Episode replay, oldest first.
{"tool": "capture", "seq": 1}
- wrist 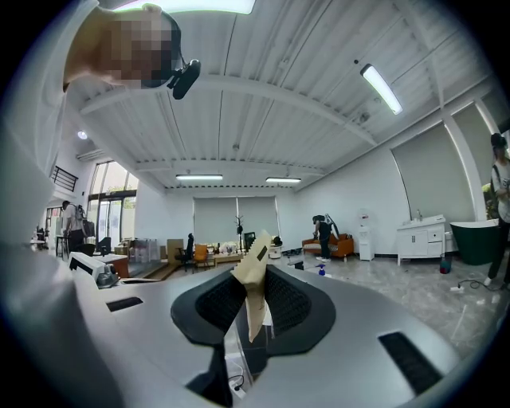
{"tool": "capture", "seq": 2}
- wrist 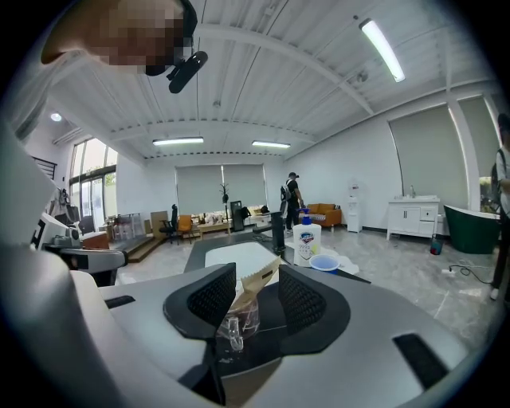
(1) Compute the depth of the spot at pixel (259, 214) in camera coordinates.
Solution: About 15.1 ft
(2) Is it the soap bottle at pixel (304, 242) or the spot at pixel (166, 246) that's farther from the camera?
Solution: The spot at pixel (166, 246)
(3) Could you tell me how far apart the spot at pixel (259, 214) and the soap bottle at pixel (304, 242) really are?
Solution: About 14.0 ft
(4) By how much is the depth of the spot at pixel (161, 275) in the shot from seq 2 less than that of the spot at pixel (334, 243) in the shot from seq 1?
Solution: 5.8 ft
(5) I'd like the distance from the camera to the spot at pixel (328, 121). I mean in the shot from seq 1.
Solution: About 5.8 ft
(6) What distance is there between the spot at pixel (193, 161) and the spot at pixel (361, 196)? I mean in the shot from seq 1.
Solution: About 14.5 ft
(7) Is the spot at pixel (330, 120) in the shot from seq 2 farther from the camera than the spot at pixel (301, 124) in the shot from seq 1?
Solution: Yes
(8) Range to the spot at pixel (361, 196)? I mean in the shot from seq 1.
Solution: About 8.7 ft
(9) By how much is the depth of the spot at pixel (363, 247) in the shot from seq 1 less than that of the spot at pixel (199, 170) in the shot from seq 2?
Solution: 5.9 ft
